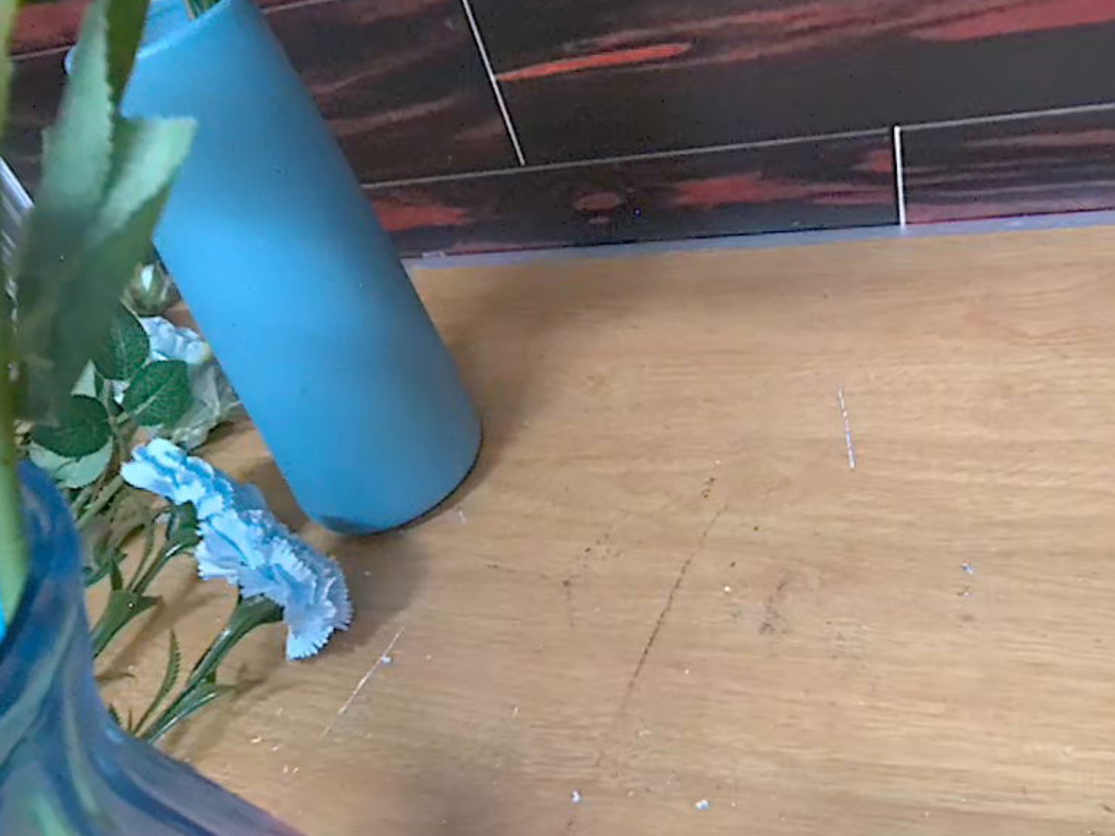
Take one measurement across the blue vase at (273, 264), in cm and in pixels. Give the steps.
True size ≈ 8.4 cm
Opposite edges: (190, 310), (372, 211)
Size in pixels = √((372 − 190)² + (310 − 211)²) = 207 px
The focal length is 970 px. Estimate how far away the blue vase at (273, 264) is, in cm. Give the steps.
Distance from the camera = focal length × true size / size in pixels = 970 × 8.4 / 207 = 39.4 cm
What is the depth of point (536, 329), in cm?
55.3
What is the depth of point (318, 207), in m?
0.39
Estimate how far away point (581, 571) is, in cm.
42.2
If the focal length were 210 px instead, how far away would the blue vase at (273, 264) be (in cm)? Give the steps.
Distance from the camera = focal length × true size / size in pixels = 210 × 8.4 / 207 = 8.5 cm
